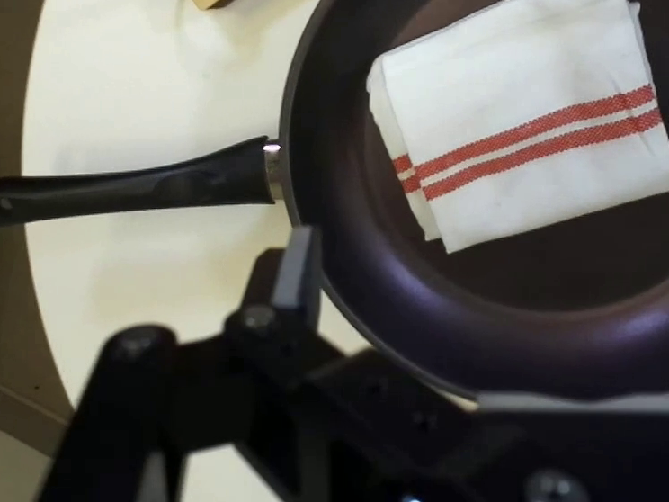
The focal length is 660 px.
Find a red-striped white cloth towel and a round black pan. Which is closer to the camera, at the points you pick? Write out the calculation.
Red-striped white cloth towel: pixel (514, 98), depth ≈ 37.6 cm
Round black pan: pixel (539, 311), depth ≈ 43.4 cm
Compare the depths: 37.6 < 43.4
Closer to the camera: red-striped white cloth towel
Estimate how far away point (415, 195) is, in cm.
40.9
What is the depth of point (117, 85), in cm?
46.3
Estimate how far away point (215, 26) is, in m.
0.436
